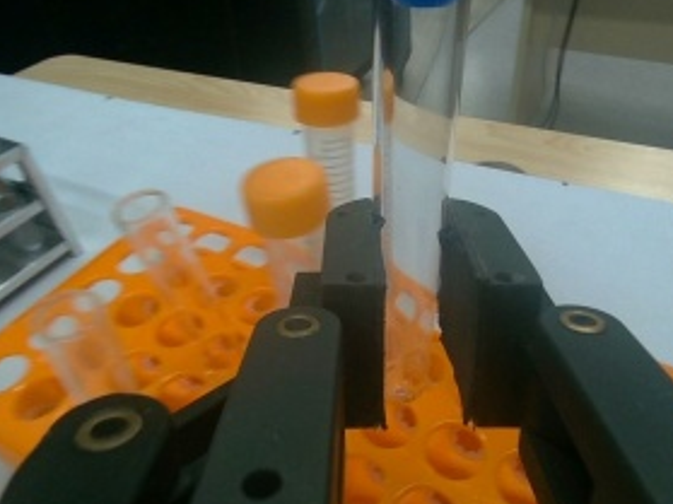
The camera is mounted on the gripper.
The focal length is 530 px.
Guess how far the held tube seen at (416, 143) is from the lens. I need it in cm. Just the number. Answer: 7.5
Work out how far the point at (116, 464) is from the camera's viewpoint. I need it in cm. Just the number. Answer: 5.4
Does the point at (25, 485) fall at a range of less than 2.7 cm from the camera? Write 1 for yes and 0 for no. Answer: 0
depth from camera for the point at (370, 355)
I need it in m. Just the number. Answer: 0.079
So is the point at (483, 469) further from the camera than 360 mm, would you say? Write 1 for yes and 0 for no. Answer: 0
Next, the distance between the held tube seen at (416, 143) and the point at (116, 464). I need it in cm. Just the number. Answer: 5.4
